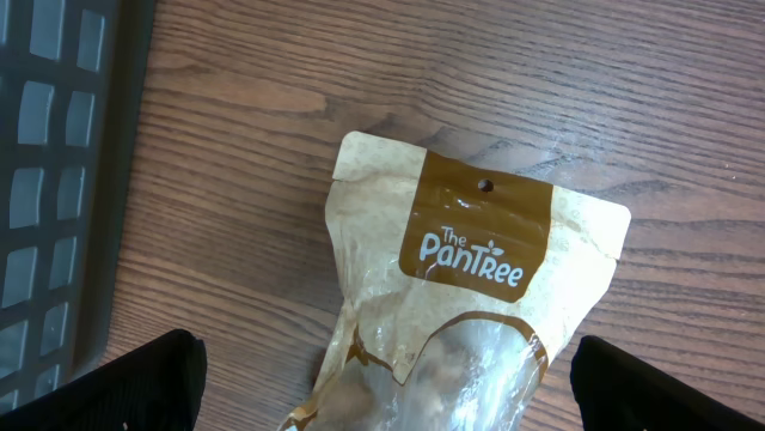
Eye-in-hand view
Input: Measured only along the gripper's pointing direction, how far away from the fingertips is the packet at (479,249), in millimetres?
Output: The packet at (479,249): 88 mm.
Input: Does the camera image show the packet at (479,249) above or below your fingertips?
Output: The packet at (479,249) appears above the fingertips in the camera image.
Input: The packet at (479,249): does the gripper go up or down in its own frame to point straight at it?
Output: The gripper should go down.
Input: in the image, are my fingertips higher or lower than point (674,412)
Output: The fingertips are higher in the image.
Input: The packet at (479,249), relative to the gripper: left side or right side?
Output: Right, judging by the image.
